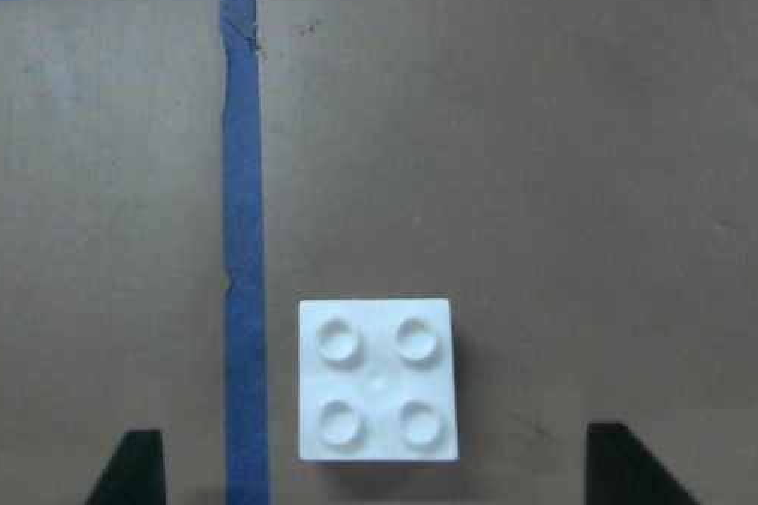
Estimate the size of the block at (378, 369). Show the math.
Physical size ~ 3.1 cm
Edge pixels: (378, 300), (378, 459)
Size in the image = 459 - 300 = 159 px
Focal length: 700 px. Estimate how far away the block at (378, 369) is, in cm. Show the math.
Distance from the camera = focal length * physical size / size in the image = 700 * 3.1 / 159 = 13.6 cm
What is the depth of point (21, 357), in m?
0.169
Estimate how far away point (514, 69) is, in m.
0.176
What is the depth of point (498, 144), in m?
0.172
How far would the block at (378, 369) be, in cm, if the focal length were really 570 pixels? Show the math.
Distance from the camera = focal length * physical size / size in the image = 570 * 3.1 / 159 = 11.1 cm
